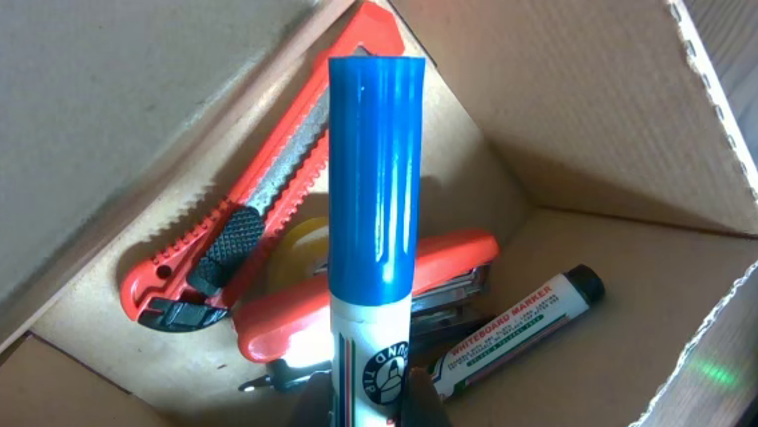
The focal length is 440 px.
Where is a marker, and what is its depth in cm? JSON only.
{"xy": [571, 293], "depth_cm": 15.5}
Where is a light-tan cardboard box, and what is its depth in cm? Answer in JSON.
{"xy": [588, 161], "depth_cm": 15.9}
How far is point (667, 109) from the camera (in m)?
0.12
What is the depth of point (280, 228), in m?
0.17
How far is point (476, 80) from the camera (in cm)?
17.2
